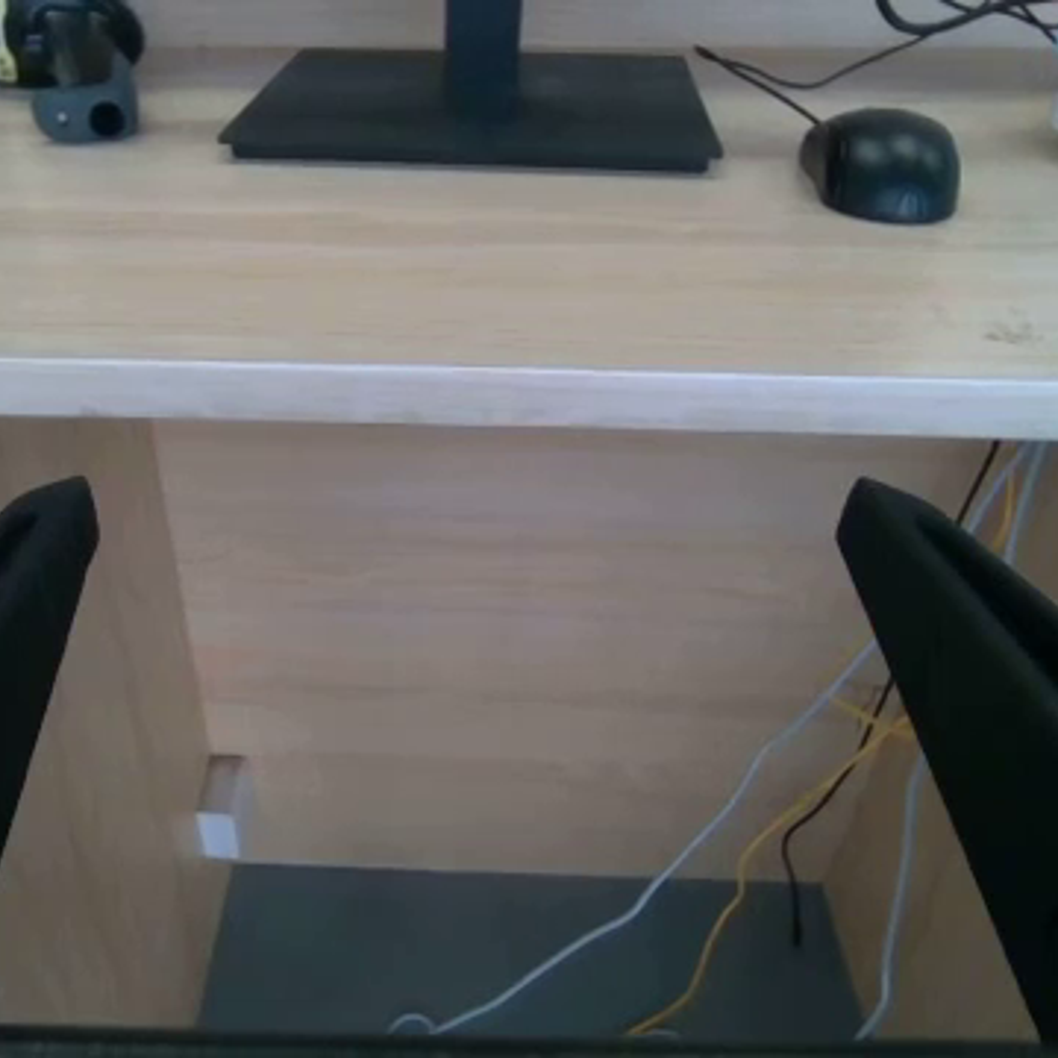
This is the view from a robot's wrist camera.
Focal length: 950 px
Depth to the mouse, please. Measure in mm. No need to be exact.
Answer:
372 mm
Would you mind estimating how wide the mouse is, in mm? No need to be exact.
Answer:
63 mm
